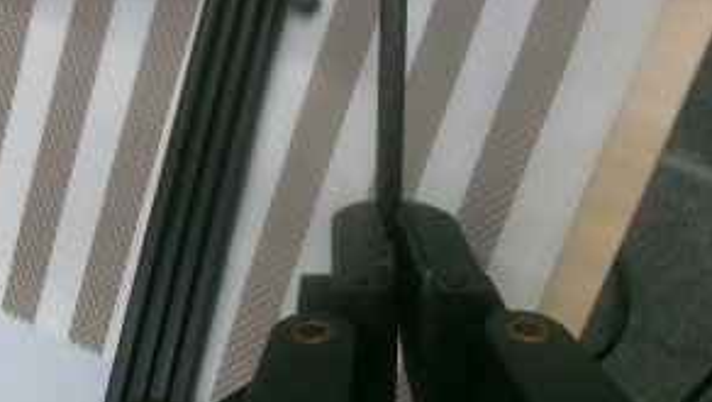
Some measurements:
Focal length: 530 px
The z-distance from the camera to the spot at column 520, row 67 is 0.128m.
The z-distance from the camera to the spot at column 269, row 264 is 0.140m.
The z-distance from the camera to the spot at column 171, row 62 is 0.138m.
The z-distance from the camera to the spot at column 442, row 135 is 0.131m.
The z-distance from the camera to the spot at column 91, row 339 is 0.148m.
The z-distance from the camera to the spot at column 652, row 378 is 0.757m.
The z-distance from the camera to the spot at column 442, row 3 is 0.128m.
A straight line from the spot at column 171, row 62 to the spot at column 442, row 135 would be 0.073m long.
